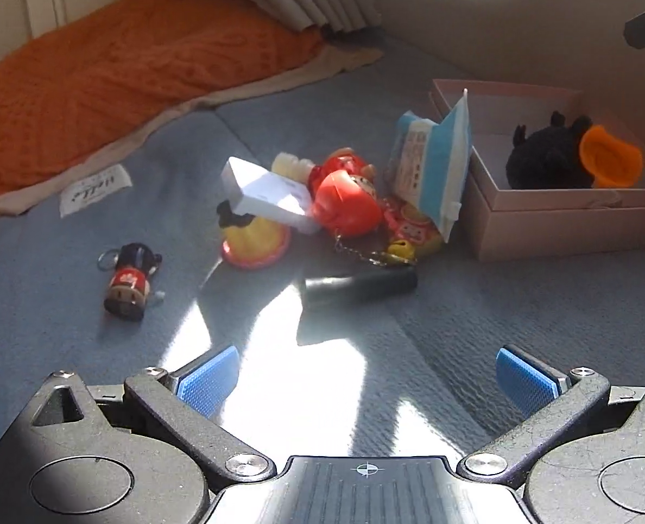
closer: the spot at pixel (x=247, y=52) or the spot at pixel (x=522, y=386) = The spot at pixel (x=522, y=386)
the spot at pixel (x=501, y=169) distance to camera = 35.0 cm
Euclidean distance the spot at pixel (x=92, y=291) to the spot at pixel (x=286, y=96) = 33.8 cm
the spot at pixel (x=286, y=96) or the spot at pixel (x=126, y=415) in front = The spot at pixel (x=126, y=415)
